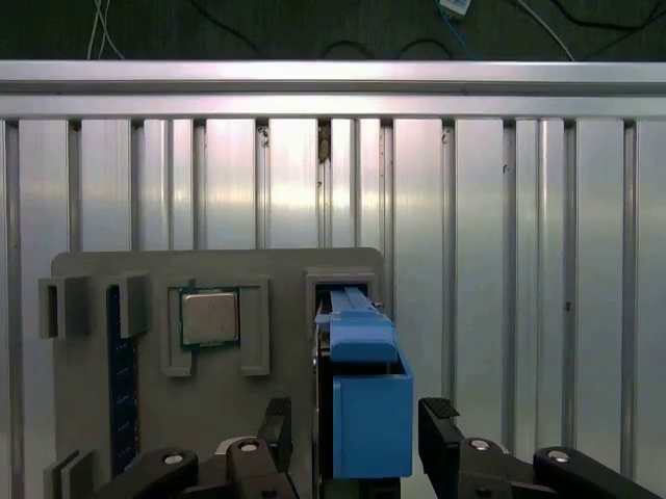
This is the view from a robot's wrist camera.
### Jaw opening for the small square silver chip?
3.2 centimeters, roughly.

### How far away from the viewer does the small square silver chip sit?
Roughly 24.7 centimeters.

